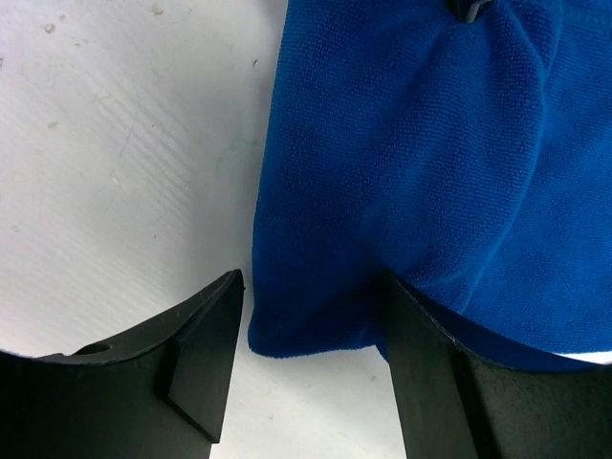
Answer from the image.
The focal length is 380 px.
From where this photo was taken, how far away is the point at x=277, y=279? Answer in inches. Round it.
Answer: Roughly 6 inches.
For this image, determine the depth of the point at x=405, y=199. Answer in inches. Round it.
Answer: Around 5 inches.
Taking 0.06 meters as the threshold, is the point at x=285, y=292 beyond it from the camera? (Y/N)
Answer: Y
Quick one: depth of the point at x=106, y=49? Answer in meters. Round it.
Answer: Roughly 0.13 meters from the viewpoint.
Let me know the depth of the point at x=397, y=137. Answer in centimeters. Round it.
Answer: Somewhere near 12 centimeters.
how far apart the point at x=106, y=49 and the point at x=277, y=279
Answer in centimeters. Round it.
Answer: Roughly 10 centimeters in a straight line.
